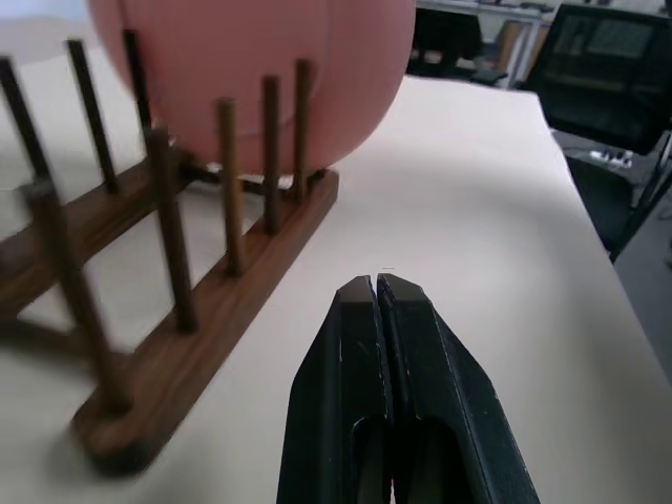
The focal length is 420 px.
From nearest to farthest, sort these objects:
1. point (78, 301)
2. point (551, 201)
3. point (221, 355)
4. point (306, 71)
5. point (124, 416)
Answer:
point (78, 301) < point (124, 416) < point (221, 355) < point (306, 71) < point (551, 201)

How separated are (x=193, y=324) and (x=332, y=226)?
0.418ft

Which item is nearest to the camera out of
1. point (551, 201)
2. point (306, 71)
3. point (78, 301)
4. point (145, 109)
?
point (78, 301)

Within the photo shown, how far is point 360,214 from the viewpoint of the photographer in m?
0.278

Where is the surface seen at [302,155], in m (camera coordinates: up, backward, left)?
(0.053, -0.226, 0.017)

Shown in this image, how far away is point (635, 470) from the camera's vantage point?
0.151 m

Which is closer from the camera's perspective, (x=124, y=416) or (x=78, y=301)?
(x=78, y=301)

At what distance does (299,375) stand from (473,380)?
0.092 feet

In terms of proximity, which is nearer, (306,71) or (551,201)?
(306,71)

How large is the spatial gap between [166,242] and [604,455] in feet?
0.571

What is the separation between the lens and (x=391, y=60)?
203 mm

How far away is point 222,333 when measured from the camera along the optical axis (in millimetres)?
162

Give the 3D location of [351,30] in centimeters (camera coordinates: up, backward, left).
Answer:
(10.3, -19.1, -0.7)

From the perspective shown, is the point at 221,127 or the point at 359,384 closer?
the point at 359,384

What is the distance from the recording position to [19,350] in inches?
6.42

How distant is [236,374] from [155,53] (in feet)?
0.595

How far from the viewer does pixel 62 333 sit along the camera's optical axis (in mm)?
156

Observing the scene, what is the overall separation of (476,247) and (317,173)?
111 mm

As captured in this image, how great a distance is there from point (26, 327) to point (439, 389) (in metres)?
0.165

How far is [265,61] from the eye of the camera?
211mm

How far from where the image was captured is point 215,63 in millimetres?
221

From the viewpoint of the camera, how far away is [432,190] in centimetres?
31.8

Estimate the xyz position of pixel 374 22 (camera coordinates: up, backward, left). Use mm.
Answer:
(106, -189, -18)
